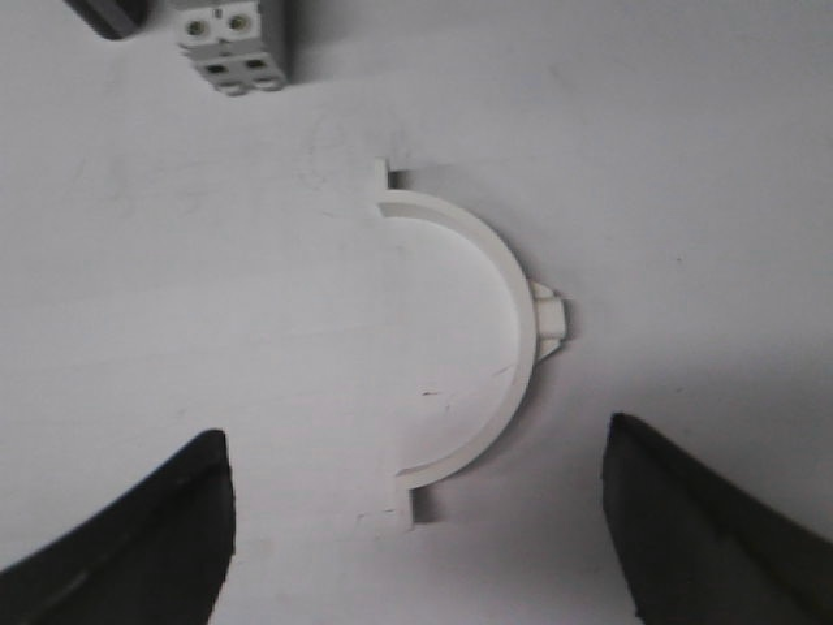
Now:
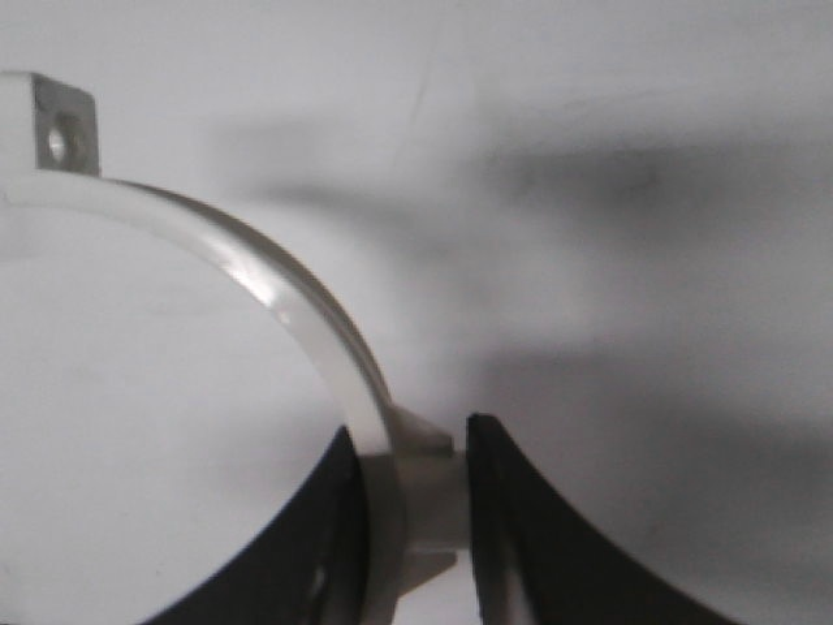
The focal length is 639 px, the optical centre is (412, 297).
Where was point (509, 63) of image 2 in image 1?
[126, 150]
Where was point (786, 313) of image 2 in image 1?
[266, 280]
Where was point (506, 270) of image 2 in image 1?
[117, 259]
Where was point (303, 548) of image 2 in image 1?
on the gripper
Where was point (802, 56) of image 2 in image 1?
[273, 147]
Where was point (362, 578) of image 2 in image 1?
on the gripper
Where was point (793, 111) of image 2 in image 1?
[269, 174]
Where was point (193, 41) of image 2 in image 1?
out of view
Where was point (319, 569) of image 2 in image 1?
on the gripper
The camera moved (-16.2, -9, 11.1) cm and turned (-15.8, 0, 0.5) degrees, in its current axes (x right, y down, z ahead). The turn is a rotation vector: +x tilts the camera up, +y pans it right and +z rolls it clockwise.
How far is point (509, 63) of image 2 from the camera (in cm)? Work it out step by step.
Same point in image 1: (126, 150)
Lens distortion: small
Corrected for the turn = (126, 150) rotated by (15.8, 0, -0.5) degrees = (92, -51)
Disparity in x = 92 - 509 = -417 px
Pixels from centre = 92 - 412 = -320 px
Depth = (focal length * move right - pixels from centre * move ahead) / disparity = (639 * (-16.2) - (-320) * 11.1) / (-417) = (-10351.8 - (-3552)) / (-417) = -6799.8 / (-417) = 16.3 cm
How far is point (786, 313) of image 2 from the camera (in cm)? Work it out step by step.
Same point in image 1: (266, 280)
Lens distortion: small
Corrected for the turn = (266, 280) rotated by (15.8, 0, -0.5) degrees = (258, 99)
Disparity in x = 258 - 786 = -528 px
Pixels from centre = 258 - 412 = -154 px
Depth = (focal length * move right - pixels from centre * move ahead) / disparity = (639 * (-16.2) - (-154) * 11.1) / (-528) = (-10351.8 - (-1709.4)) / (-528) = -8642.4 / (-528) = 16.4 cm
